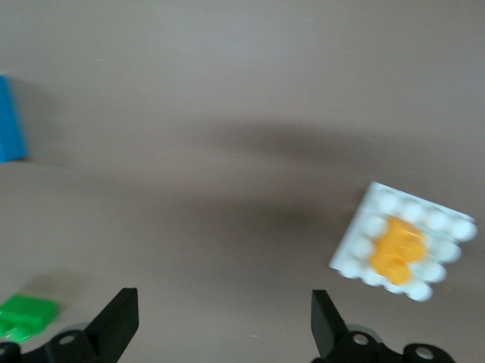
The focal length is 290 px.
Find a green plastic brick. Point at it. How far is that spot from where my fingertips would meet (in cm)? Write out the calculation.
Where the fingertips would meet: pixel (226, 295), depth: about 16.4 cm
Green plastic brick: pixel (24, 315), depth: about 41.0 cm
Forward = object depth - fingertip depth = 41.0 - 16.4 = 24.6 cm
Right of the fingertips: about -30.0 cm
Down from the fingertips: about 12.2 cm
Distance = sqrt(forward^2 + right^2 + down^2) = sqrt(24.6^2 + (-30.0)^2 + 12.2^2) = 40.7 cm
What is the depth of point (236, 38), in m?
0.31
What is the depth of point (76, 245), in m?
0.41
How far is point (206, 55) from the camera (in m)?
0.32
